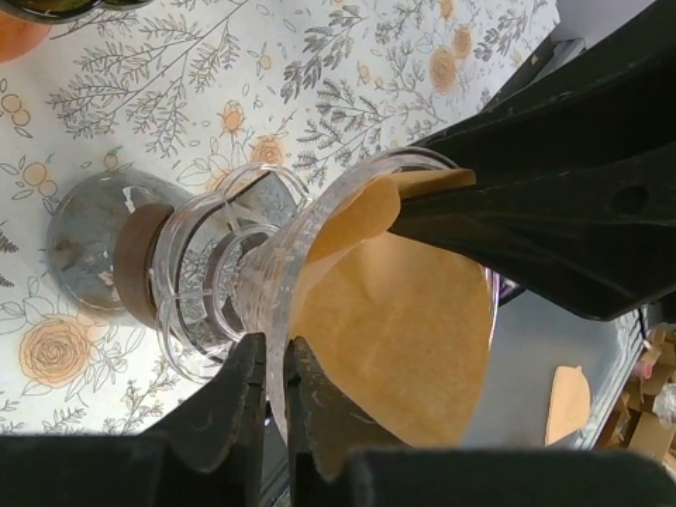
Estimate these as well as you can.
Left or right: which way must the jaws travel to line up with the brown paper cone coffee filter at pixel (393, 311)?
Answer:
Hmm, right.
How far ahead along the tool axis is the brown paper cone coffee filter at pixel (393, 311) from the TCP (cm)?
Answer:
3.3 cm ahead.
